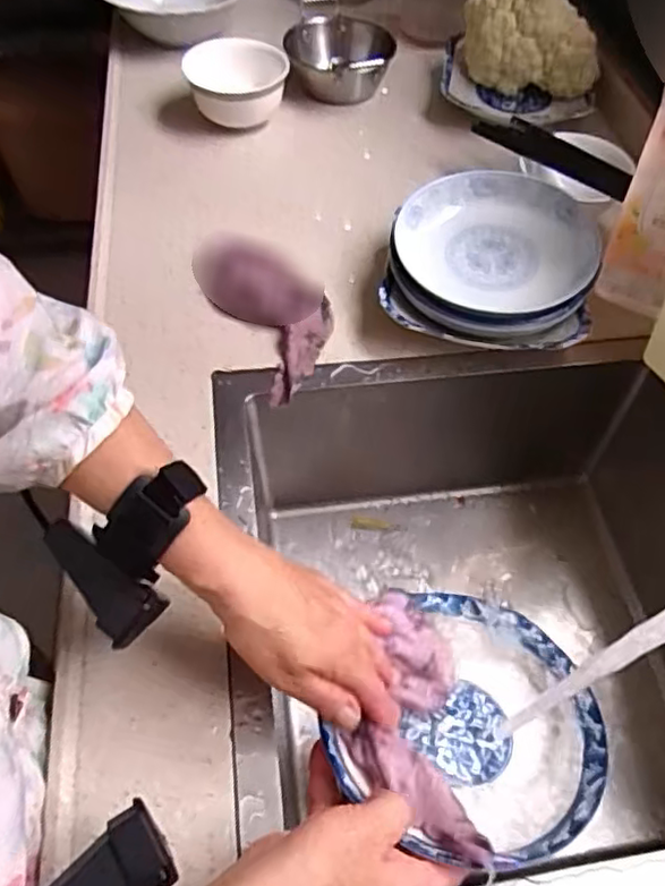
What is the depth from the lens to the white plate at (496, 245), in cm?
60.8
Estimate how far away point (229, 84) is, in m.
0.741
